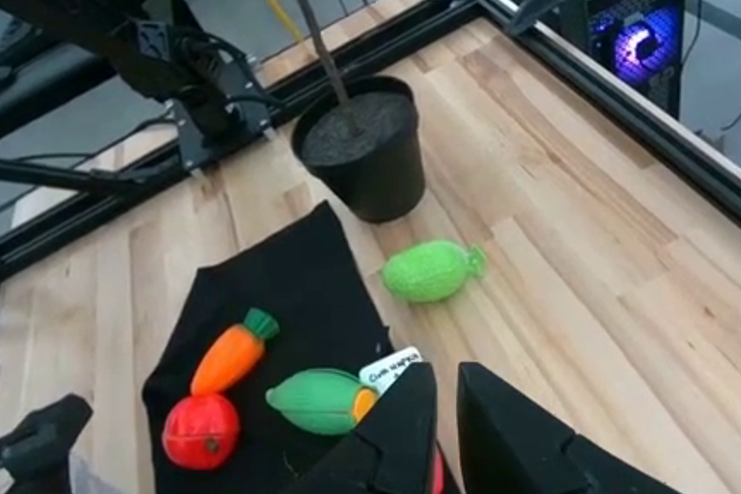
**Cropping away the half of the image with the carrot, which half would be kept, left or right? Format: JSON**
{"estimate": "right"}

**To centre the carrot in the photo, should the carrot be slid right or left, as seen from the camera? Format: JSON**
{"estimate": "right"}

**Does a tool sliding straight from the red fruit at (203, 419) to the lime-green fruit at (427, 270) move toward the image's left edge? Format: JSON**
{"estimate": "no"}

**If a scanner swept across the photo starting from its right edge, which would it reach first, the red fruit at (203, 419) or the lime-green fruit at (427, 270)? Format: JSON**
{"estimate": "the lime-green fruit"}

